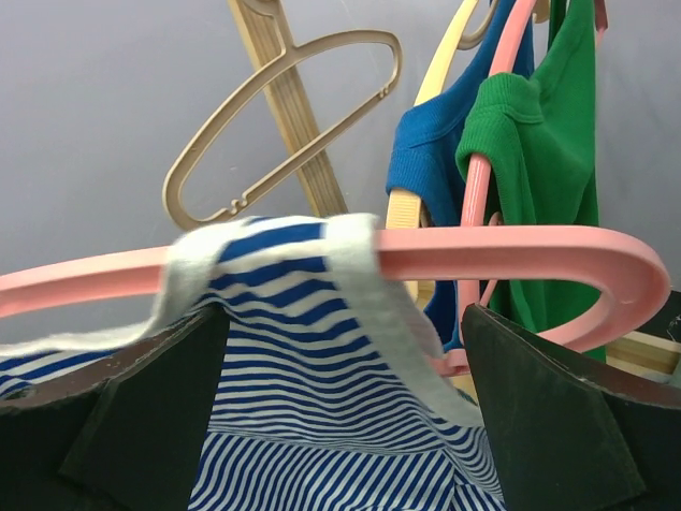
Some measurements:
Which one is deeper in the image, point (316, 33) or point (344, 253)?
Point (316, 33)
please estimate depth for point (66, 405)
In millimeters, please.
66 millimeters
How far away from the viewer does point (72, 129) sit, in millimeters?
617 millimeters
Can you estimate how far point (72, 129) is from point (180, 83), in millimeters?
188 millimeters
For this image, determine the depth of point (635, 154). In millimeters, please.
536 millimeters
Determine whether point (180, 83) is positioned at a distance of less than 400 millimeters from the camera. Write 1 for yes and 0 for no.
0
